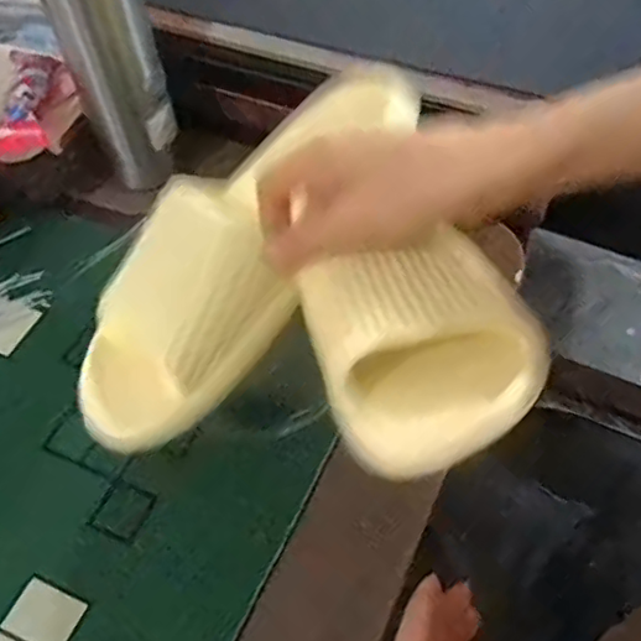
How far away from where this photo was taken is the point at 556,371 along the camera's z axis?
3.907 feet

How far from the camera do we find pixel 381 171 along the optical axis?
12.04 inches

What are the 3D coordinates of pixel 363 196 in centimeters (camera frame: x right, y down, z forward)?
(2.0, -5.6, 31.1)

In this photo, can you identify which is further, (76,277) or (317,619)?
(76,277)

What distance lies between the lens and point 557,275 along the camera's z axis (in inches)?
51.75

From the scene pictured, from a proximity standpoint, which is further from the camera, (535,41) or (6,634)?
(535,41)

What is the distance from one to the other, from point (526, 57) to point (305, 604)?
436mm

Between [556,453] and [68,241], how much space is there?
0.446 m

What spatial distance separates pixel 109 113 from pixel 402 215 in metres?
0.311

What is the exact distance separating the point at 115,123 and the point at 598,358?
1015mm

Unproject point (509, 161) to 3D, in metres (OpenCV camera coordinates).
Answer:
(0.082, -0.068, 0.293)

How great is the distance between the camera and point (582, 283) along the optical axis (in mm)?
1303

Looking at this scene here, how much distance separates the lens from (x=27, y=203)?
0.557 m

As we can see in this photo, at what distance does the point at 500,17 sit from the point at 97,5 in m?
0.301

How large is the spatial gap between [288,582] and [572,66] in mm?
426

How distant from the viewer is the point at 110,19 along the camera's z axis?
485 mm

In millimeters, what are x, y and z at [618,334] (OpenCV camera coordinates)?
(564, 26, 1266)

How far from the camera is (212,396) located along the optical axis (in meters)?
0.354

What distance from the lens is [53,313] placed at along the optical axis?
52.4 cm

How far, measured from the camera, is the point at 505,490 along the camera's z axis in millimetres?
570
